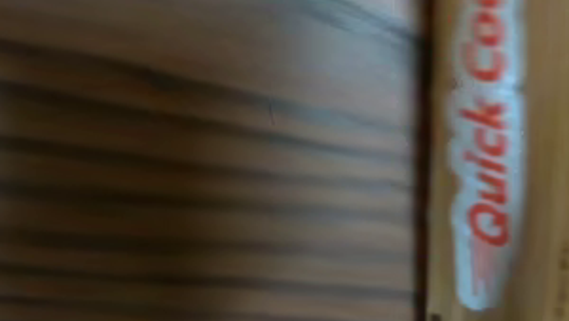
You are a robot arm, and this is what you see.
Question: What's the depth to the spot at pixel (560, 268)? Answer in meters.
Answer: 0.081 meters

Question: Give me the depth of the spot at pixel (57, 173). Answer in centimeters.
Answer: 8.6 centimeters

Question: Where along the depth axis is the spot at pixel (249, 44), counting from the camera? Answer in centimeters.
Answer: 8.7 centimeters

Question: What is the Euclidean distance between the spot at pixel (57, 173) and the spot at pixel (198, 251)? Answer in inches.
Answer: 0.8 inches

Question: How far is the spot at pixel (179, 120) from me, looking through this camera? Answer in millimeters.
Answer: 87 millimeters

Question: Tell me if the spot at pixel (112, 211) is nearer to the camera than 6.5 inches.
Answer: yes

